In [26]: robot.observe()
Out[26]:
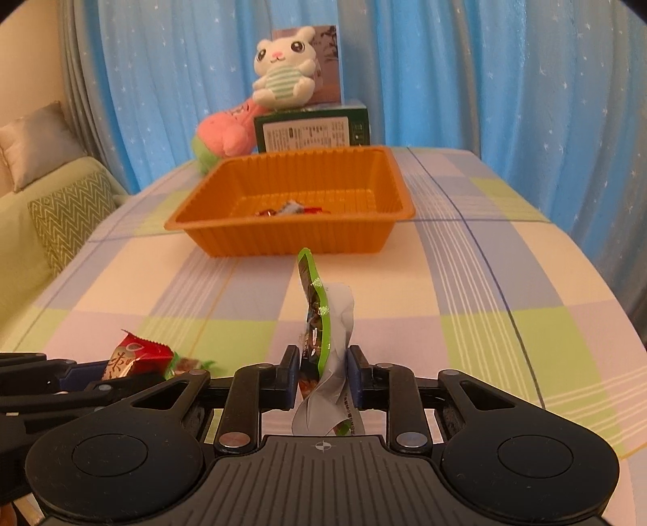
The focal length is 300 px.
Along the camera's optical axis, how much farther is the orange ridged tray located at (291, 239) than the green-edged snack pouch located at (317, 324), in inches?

7.3 inches

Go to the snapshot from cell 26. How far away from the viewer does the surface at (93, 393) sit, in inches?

4.0 inches

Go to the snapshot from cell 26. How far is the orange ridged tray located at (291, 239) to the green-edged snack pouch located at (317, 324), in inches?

7.9 inches

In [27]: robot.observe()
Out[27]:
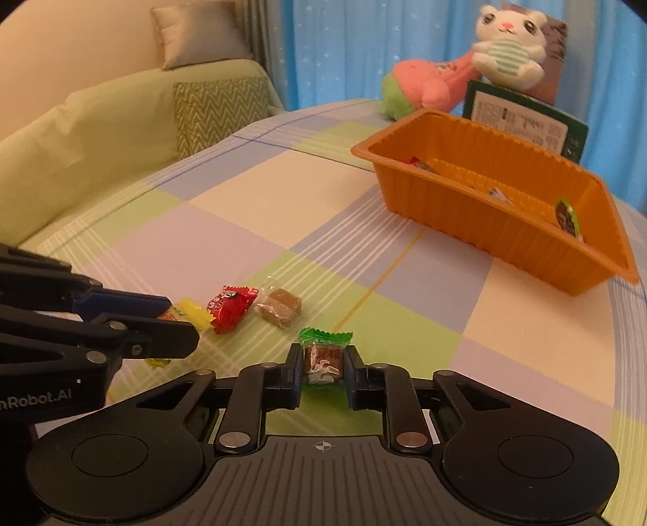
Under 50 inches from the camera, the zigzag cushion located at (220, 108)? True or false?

true

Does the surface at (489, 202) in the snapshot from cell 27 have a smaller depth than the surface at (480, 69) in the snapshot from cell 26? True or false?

true

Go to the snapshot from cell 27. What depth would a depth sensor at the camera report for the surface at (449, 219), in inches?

9.6 inches

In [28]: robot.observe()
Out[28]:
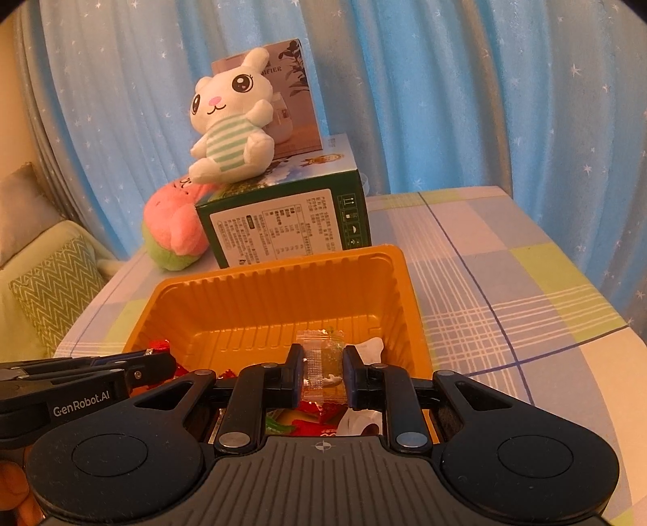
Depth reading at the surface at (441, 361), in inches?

9.9 inches

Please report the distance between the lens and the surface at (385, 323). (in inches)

10.9 inches

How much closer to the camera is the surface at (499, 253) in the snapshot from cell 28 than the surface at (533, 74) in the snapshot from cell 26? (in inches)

6.1 inches

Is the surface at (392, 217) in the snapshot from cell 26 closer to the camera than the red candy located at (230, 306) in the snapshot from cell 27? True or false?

false

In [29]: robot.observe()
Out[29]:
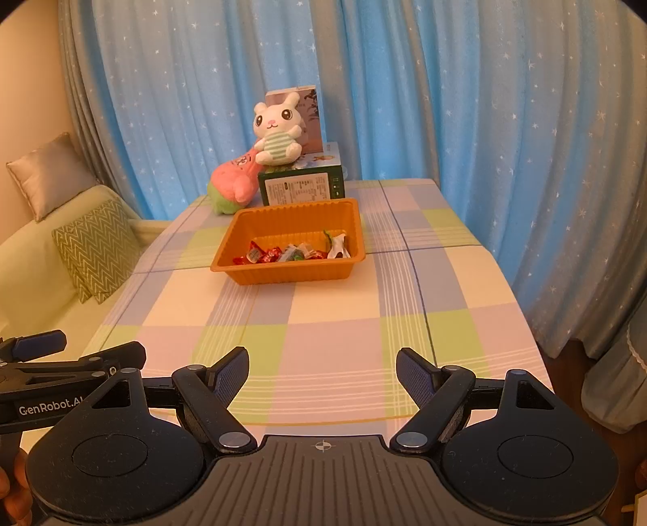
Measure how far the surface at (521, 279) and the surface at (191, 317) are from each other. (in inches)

47.7 inches

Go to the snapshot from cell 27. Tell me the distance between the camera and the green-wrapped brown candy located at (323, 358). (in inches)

5.1 inches

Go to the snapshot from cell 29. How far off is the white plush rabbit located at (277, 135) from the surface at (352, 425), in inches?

25.0 inches

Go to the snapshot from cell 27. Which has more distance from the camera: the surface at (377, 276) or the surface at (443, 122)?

the surface at (443, 122)

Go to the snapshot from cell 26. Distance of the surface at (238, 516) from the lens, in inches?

1.4 inches

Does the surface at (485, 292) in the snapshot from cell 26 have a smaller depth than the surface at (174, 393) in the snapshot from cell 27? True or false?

false

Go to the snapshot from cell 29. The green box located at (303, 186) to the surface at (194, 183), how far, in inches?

32.2 inches

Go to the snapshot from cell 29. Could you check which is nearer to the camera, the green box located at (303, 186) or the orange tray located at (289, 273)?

the orange tray

